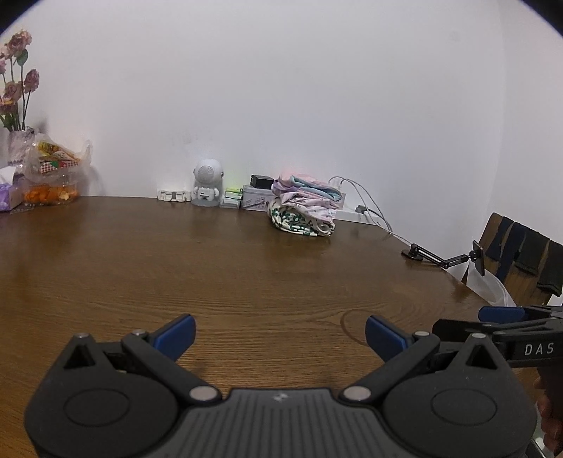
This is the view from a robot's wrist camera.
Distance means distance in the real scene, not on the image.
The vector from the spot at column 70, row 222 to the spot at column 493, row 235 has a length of 1.313 metres.
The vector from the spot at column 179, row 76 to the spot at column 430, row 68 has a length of 0.911 metres.
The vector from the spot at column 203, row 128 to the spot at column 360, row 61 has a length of 0.563 metres.
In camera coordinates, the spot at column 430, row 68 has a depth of 0.701 metres.
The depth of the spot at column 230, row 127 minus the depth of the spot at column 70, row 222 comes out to 0.253 metres.
